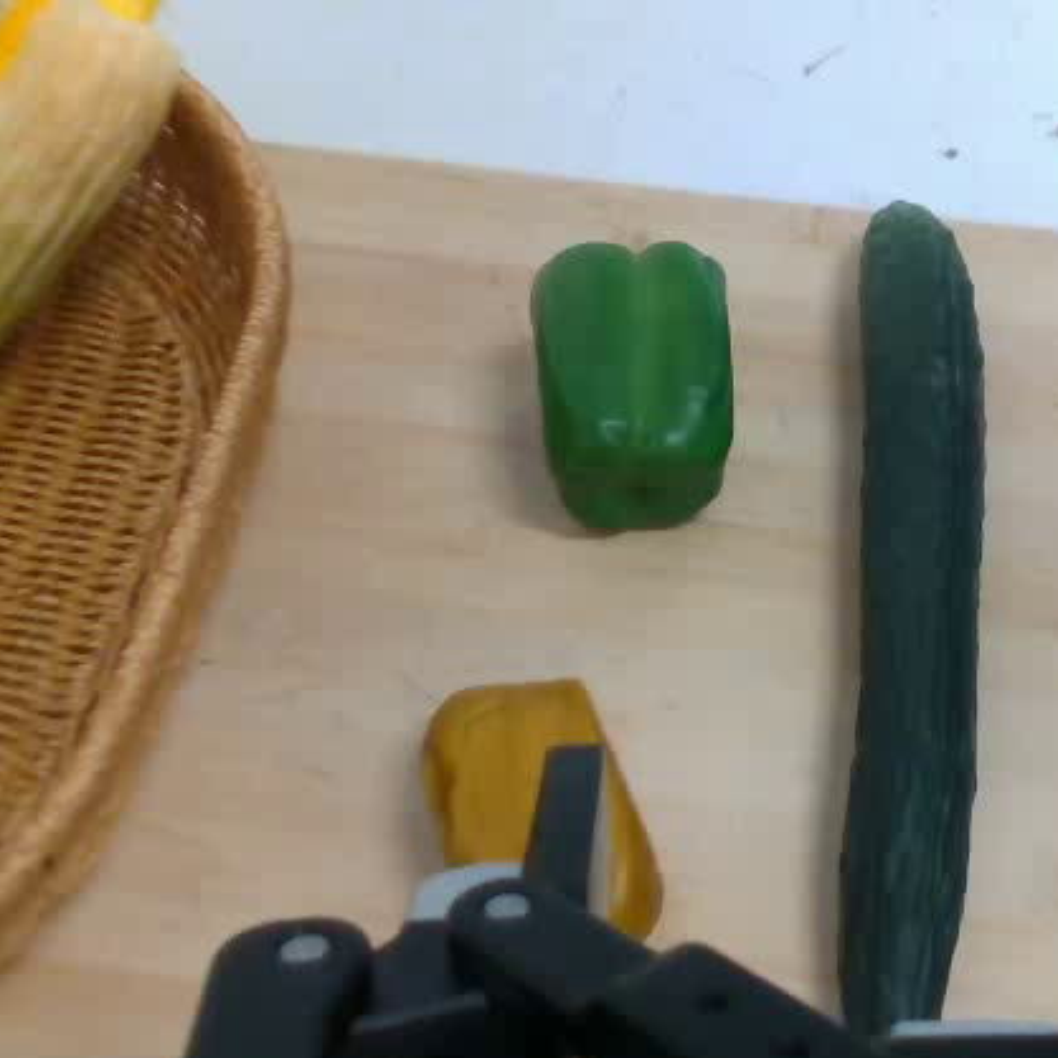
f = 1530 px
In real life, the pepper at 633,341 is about 86 millimetres long.
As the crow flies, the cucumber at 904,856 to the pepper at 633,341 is 172 millimetres.
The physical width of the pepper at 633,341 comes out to 57 millimetres.
